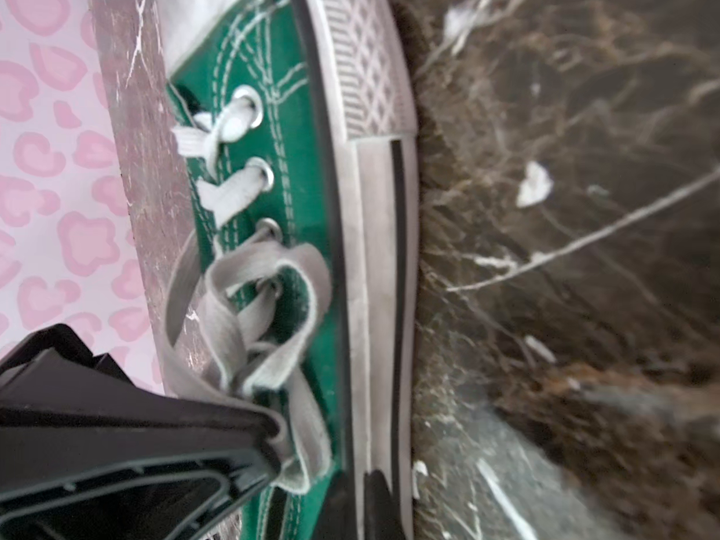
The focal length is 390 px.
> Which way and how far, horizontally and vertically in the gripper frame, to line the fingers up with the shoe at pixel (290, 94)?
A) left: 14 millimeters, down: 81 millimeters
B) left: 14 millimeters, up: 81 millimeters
B
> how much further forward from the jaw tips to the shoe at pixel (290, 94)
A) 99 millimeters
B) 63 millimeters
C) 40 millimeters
C
